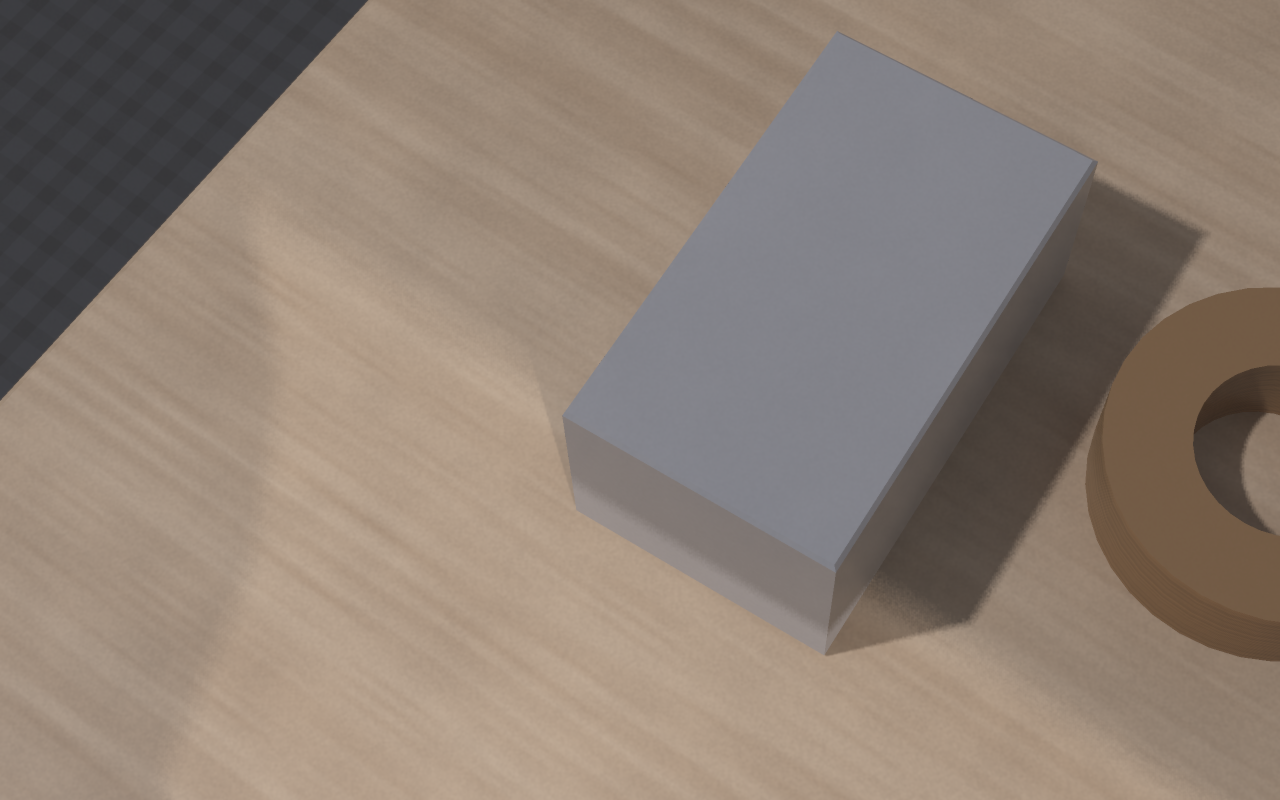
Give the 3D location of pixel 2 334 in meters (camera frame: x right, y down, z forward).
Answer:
(-0.381, -0.039, 1.304)

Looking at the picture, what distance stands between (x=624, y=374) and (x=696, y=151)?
0.081 metres

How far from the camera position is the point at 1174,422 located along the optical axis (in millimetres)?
372

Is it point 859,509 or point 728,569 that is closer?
point 859,509

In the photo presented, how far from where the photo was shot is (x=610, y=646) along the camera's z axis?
37.8 cm

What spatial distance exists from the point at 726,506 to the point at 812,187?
60mm

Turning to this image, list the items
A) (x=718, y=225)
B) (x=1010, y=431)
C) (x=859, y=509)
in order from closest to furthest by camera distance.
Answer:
(x=859, y=509)
(x=718, y=225)
(x=1010, y=431)

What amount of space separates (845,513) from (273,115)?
0.153 metres

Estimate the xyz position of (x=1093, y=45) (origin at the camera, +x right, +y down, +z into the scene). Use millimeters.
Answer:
(89, -70, 428)

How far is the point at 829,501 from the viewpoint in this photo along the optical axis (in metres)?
0.344

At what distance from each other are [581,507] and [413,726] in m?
0.048

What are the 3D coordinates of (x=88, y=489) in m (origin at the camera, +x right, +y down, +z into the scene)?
(-0.100, 0.016, 0.394)

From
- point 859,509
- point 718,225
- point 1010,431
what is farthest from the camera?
point 1010,431

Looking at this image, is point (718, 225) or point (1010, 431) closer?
point (718, 225)

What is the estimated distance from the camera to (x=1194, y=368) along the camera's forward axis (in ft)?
1.235

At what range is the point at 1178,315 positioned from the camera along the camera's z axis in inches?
15.00

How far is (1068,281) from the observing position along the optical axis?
406mm

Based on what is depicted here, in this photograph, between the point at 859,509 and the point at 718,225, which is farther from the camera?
the point at 718,225

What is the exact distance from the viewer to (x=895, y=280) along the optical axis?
14.18 inches

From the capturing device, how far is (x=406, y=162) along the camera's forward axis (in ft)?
1.383

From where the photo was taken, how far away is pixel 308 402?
40.0 centimetres

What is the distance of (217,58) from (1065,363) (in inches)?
41.95
